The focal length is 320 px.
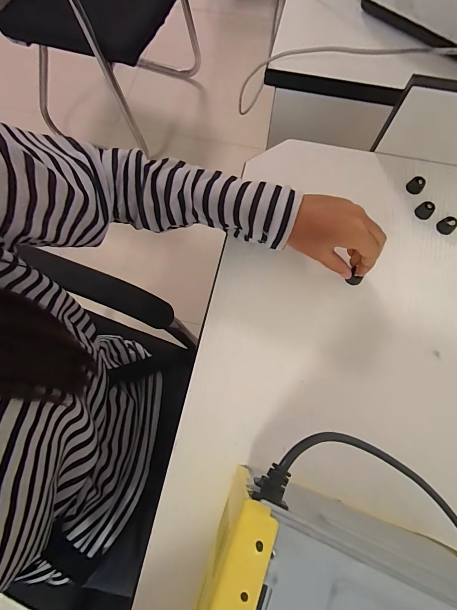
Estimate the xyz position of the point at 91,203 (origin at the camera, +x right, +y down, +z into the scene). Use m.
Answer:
(-0.125, -0.093, 0.291)

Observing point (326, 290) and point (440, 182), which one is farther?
point (440, 182)

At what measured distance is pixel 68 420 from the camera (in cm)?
27.5

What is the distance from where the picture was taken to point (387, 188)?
1.333 feet

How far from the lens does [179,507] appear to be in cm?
28.1

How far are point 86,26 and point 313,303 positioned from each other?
3.541 feet

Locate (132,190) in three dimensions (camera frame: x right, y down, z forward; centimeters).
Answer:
(-9.5, -11.3, 31.5)

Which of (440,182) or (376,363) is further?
(440,182)

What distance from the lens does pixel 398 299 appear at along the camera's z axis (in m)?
0.36

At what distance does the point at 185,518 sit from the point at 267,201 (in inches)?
11.45

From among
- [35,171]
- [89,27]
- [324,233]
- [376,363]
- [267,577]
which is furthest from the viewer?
[89,27]

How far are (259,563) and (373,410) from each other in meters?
0.21

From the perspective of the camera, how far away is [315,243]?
305mm

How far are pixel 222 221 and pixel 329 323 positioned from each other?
0.16 metres

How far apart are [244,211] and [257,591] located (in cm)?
27.1

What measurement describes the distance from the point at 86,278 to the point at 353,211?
14.19 inches

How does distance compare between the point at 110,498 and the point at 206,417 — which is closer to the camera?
the point at 206,417

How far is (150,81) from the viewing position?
151.6 cm

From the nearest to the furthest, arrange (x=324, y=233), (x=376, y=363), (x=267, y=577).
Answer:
(x=267, y=577) → (x=324, y=233) → (x=376, y=363)

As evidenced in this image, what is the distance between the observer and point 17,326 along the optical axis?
0.687 ft

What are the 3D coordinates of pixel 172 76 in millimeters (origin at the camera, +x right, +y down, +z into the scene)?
(-266, -1096, 1535)

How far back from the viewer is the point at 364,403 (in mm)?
312

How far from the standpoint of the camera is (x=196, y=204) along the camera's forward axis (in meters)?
0.31
